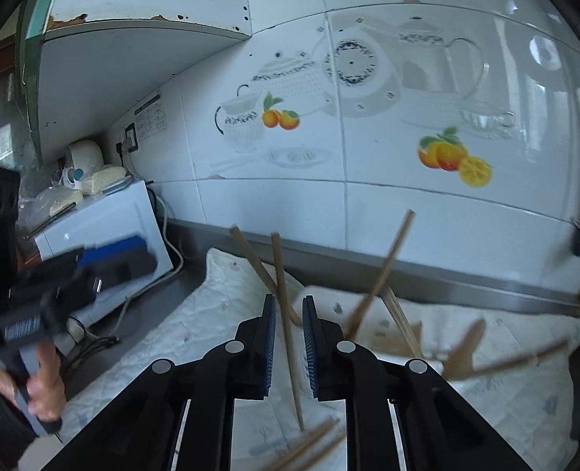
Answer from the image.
In camera coordinates, point (252,423) has a depth of 225 millimeters.
When point (126,184) and point (362,297) are compared by distance to the camera, the closer is point (362,297).
The depth of point (252,238) is 442 millimeters.
Of point (414,170) and point (204,318), the one sitting further away is point (204,318).
The distance from the camera to point (316,68) comes out to 259 millimeters.
